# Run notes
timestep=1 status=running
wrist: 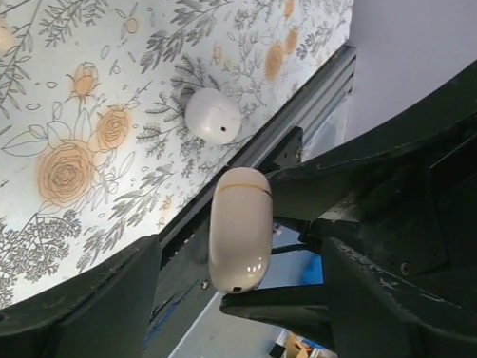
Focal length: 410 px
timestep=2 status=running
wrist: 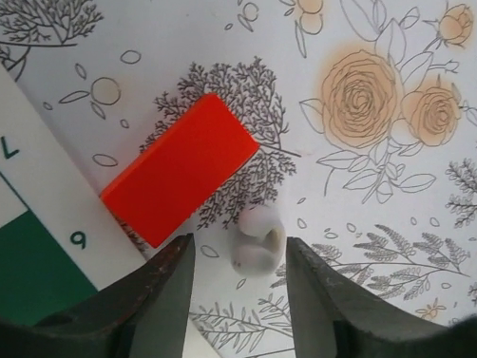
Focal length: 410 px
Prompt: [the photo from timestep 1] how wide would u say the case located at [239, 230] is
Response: approximately 0.9 in

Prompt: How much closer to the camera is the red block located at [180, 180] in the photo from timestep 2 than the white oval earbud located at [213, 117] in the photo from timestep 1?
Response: 7.3 in

